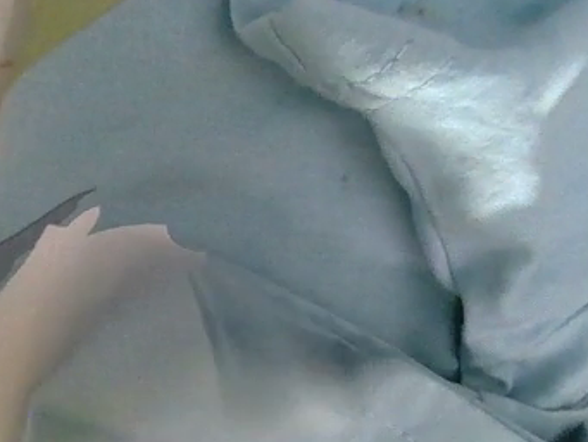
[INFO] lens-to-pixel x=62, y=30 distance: 10.2 centimeters
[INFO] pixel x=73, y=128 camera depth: 10.8 centimeters
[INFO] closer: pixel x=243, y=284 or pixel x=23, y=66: pixel x=23, y=66
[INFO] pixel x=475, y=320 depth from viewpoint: 16.9 centimeters
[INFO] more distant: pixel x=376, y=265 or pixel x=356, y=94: pixel x=376, y=265
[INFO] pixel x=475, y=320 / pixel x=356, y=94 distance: 7.0 centimeters
